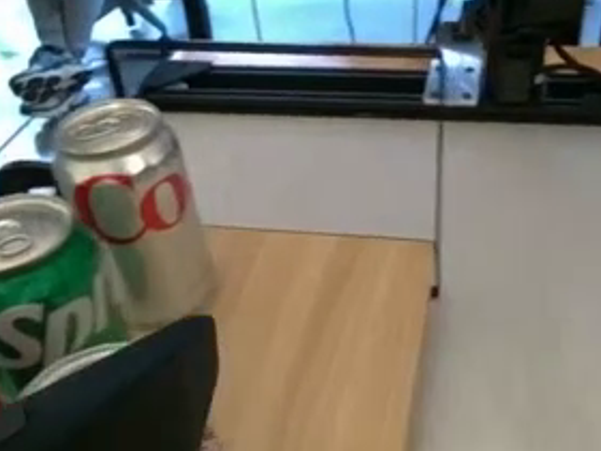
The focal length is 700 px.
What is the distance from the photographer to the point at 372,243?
45.3 cm

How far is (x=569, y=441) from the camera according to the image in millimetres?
373

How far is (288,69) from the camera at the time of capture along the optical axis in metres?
0.738

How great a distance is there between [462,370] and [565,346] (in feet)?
0.228

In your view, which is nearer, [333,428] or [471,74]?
[333,428]

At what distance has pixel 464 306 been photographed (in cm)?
46.3

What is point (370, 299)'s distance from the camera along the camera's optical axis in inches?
16.30

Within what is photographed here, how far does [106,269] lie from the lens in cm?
32.2

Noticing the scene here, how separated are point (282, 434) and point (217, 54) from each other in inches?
21.17

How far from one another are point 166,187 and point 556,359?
10.04 inches

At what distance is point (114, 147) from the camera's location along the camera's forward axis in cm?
35.2

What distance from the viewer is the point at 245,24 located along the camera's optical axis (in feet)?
8.804

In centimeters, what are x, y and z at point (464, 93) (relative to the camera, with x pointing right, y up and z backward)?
(15.7, 12.6, -65.2)

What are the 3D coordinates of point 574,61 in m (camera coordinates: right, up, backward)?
(0.265, 0.159, -0.648)

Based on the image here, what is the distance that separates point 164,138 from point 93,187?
0.043 m

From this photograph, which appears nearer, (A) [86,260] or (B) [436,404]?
(A) [86,260]

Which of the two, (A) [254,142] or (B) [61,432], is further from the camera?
(A) [254,142]

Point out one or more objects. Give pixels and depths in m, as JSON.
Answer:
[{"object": "green can", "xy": [24, 293], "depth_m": 0.285}, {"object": "silver can", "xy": [138, 207], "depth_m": 0.361}]
